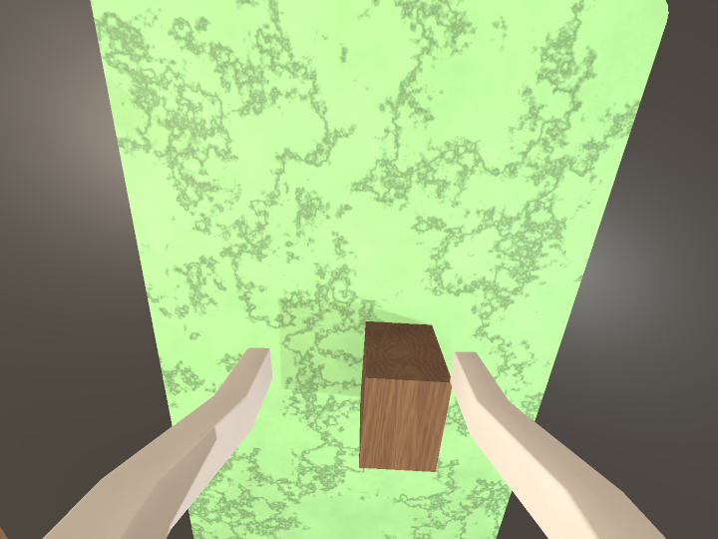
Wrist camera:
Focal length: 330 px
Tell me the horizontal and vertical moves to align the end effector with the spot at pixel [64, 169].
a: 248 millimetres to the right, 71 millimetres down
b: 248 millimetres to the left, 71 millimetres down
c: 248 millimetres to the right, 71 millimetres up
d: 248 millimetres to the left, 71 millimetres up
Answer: d: 248 millimetres to the left, 71 millimetres up
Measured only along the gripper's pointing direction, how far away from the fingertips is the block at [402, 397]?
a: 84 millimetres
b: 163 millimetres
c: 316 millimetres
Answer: a: 84 millimetres
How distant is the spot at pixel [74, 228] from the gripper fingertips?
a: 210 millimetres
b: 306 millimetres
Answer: b: 306 millimetres
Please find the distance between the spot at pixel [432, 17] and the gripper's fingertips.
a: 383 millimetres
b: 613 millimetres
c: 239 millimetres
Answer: c: 239 millimetres
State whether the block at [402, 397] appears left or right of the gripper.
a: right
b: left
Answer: a: right
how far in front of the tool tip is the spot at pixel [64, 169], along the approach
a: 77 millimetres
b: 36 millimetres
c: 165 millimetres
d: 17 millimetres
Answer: c: 165 millimetres
